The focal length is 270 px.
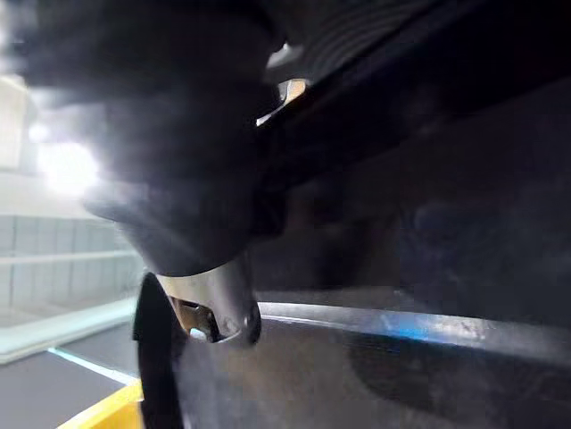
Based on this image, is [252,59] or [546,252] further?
[546,252]

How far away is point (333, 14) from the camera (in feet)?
0.216

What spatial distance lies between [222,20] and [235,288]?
71 millimetres

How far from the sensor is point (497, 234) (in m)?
0.106

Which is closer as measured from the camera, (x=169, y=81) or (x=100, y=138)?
(x=100, y=138)

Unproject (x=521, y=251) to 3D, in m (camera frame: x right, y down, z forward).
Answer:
(0.080, 0.009, 0.088)

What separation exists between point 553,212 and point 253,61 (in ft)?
0.364

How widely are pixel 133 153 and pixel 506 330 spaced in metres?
0.127

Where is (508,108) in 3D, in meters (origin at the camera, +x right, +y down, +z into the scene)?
(0.079, -0.039, 0.091)

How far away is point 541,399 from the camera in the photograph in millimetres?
92

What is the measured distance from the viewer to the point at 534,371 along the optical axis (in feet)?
0.311

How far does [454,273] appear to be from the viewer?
9.9 centimetres

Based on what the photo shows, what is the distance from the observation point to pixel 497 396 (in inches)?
4.11

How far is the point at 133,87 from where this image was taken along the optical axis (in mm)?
65

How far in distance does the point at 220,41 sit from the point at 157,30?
0.047 ft

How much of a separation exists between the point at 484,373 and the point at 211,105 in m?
0.140

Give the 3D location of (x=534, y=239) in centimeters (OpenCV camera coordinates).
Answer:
(9.5, 0.6, 9.9)

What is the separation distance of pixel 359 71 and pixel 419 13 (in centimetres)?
4.3

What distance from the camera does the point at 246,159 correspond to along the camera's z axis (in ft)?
0.227

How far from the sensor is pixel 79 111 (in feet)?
0.196
